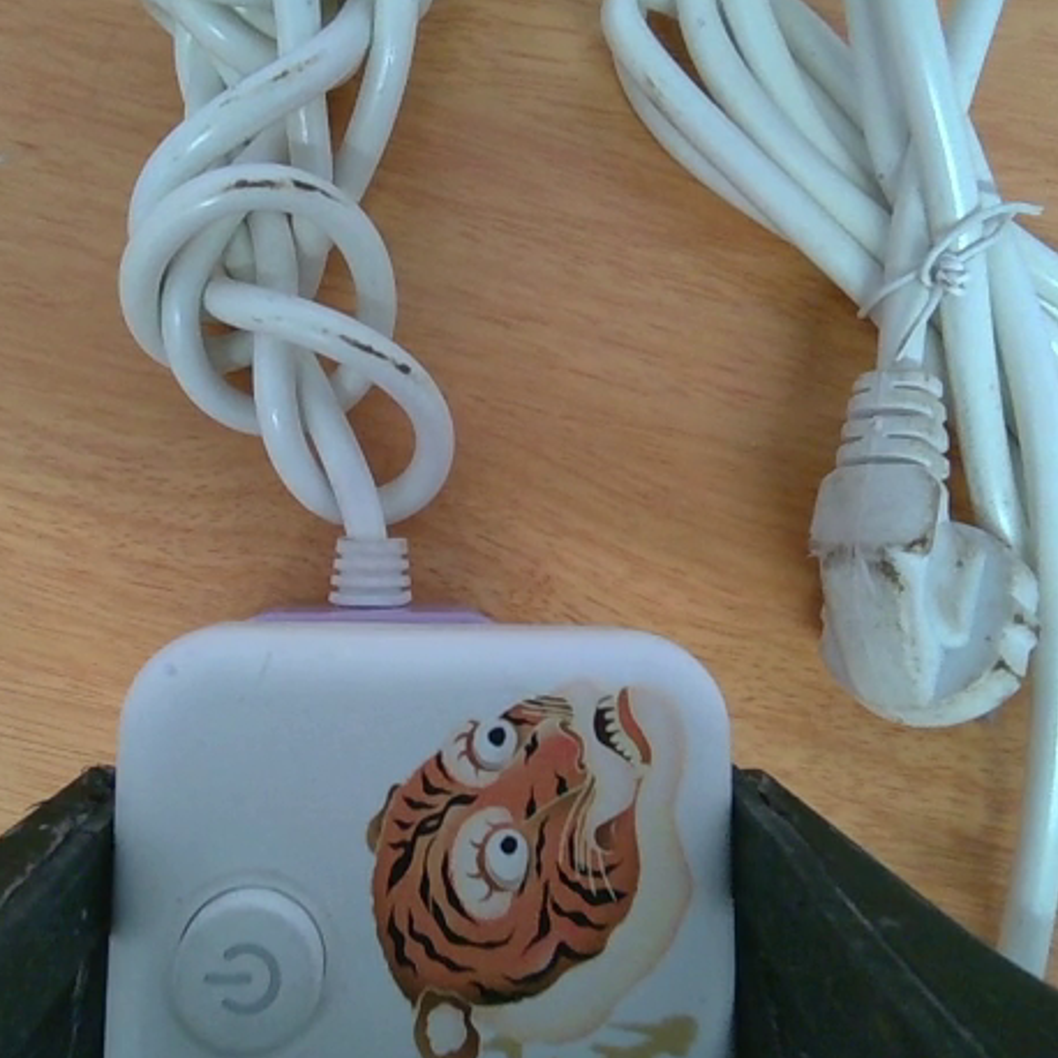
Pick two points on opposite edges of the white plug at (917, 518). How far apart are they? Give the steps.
Real size ≈ 5.8 cm
Opposite edges: (901, 365), (940, 723)
Apparent size = √((940 − 901)² + (723 − 365)²) = 360 px
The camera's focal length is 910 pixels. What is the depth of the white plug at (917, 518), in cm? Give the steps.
Distance from the camera = focal length × real size ÷ apparent size = 910 × 5.8 ÷ 360 = 14.7 cm
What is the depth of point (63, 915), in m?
0.073
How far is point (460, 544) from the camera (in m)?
0.171
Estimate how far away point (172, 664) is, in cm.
8.2
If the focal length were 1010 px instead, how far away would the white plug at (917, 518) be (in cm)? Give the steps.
Distance from the camera = focal length × real size ÷ apparent size = 1010 × 5.8 ÷ 360 = 16.3 cm
